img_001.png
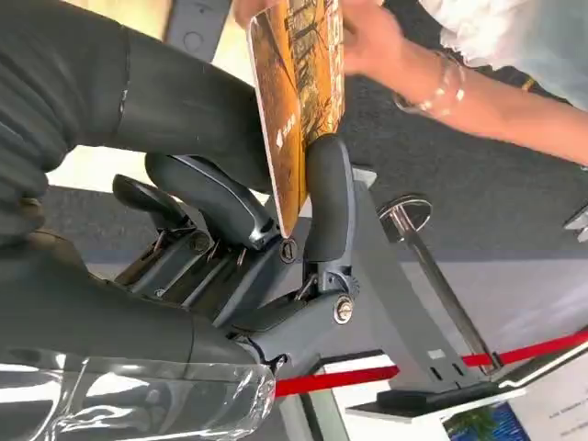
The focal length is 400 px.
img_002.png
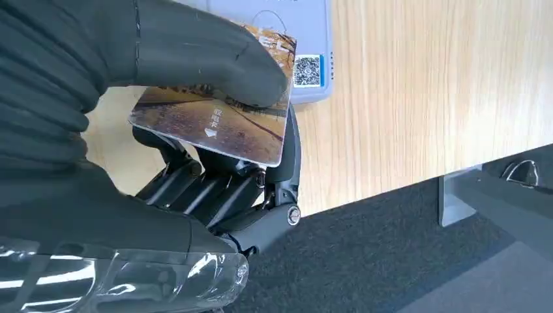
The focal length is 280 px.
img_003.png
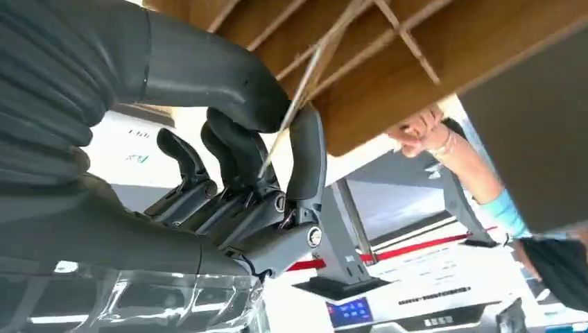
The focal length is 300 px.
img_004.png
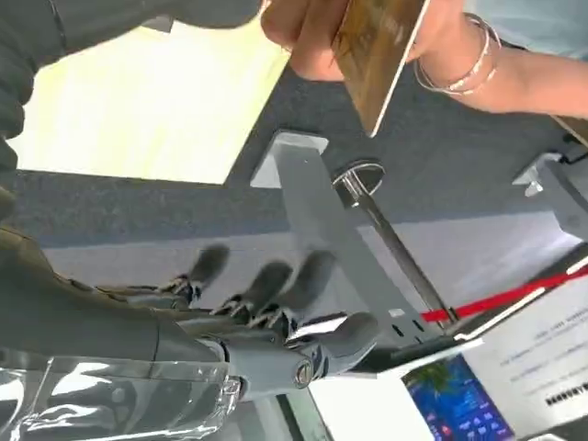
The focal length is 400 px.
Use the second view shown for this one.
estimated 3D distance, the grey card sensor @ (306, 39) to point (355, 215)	3.3 feet.
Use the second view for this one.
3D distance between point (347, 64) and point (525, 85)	0.8 feet.
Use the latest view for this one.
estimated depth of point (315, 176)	5.2 feet.
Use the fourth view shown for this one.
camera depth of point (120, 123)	1.6 feet.
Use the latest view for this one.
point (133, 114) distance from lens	1.6 feet.
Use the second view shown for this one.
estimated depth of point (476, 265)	5.2 feet.
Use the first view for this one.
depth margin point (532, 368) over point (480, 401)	16.2 feet.
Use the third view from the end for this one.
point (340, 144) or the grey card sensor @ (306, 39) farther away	Point (340, 144).
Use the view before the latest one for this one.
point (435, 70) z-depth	0.7 feet.
